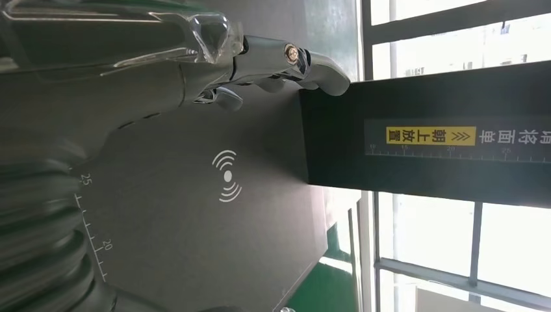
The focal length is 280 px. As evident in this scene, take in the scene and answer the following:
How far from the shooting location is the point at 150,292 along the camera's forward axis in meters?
0.22
